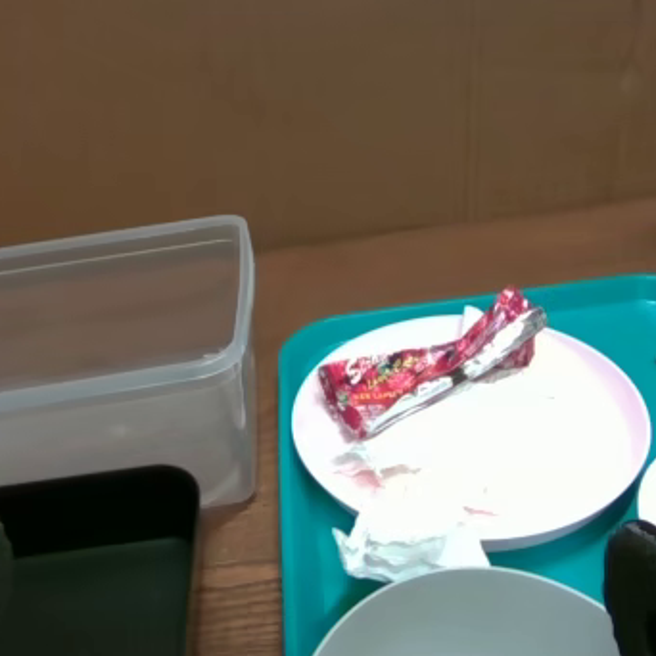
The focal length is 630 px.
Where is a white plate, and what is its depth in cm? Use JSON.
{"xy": [566, 409], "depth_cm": 34.7}
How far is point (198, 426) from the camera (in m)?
0.289
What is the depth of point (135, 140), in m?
0.569
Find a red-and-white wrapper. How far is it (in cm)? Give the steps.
Pixel: (382, 386)
Opposite edges: (328, 407), (544, 318)
Size in pixels = √((544 - 328)² + (407 - 318)²) = 234 px
Physical size ≈ 14.0 cm
Distance from the camera = focal length × physical size / size in pixels = 630 × 14.0 / 234 = 37.7 cm
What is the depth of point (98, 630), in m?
0.273
